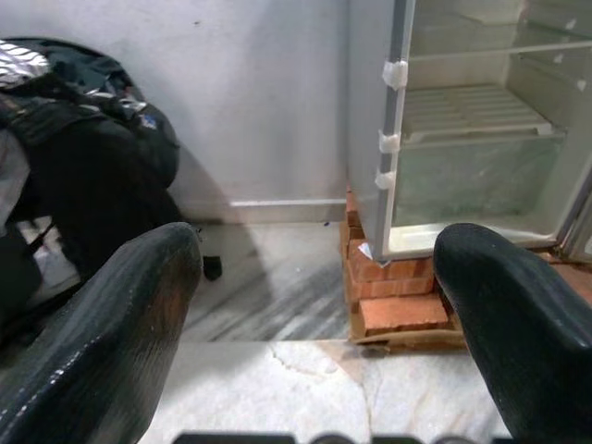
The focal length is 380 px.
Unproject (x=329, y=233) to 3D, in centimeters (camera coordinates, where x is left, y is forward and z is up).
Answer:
(-10.5, 125.6, -3.3)

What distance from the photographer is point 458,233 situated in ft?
0.298

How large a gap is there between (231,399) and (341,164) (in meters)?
0.726

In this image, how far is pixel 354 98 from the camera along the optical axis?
3.041 feet

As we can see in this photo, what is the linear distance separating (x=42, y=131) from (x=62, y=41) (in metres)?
0.533

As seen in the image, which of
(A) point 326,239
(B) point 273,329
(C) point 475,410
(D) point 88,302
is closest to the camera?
(D) point 88,302

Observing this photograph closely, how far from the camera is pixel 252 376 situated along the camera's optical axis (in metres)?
0.886

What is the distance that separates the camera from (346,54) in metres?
0.975

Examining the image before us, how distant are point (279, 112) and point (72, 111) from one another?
0.591 meters

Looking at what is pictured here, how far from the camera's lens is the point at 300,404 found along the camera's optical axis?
0.831 metres

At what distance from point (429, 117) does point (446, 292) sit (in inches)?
31.88

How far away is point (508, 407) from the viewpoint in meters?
0.073

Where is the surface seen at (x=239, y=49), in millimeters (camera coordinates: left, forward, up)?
(153, 975, 452)

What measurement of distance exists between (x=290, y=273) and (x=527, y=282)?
107.3cm

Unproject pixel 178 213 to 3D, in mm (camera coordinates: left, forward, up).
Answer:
(250, 793, 22)

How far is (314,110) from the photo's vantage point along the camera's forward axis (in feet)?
3.515

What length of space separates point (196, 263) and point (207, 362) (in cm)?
90.3

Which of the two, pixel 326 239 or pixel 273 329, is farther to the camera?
pixel 326 239

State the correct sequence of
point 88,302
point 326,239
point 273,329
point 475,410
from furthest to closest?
point 326,239
point 273,329
point 475,410
point 88,302

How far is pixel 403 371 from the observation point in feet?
2.875

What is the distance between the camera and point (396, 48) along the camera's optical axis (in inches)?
22.47

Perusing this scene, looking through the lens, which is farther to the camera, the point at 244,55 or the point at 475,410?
the point at 244,55

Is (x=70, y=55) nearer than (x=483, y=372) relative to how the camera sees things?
No
